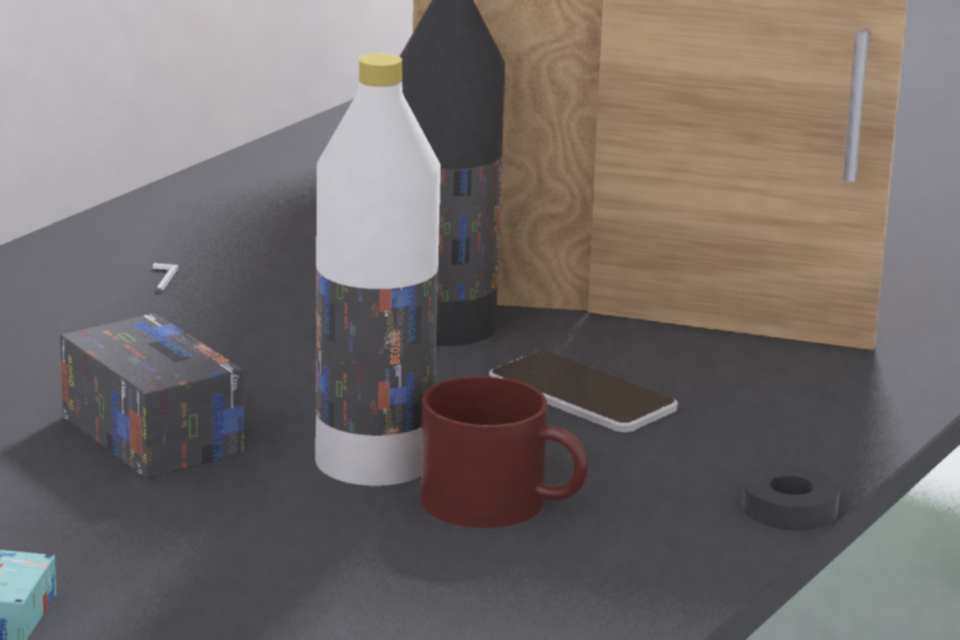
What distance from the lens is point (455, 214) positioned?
2.066 meters

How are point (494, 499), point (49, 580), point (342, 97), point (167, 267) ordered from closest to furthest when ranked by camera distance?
1. point (49, 580)
2. point (494, 499)
3. point (167, 267)
4. point (342, 97)

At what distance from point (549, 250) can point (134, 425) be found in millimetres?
467

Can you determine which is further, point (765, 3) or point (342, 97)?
point (342, 97)

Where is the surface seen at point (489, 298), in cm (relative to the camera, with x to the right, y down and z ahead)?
(0.8, -1.8, 211.5)

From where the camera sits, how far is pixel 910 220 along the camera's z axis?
7.978ft

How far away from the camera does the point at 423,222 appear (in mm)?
1799

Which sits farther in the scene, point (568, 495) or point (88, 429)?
point (88, 429)

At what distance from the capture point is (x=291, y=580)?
1719 millimetres

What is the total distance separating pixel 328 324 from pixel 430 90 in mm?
283

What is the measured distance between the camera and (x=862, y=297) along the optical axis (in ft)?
6.912

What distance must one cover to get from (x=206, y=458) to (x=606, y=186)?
1.486ft

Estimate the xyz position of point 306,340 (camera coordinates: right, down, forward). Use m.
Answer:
(-0.144, 0.017, 2.111)

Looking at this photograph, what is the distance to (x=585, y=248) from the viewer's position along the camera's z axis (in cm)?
217.1

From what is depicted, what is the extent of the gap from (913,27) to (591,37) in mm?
1080

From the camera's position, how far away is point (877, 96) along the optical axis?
6.700 feet

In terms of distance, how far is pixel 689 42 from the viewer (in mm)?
2070
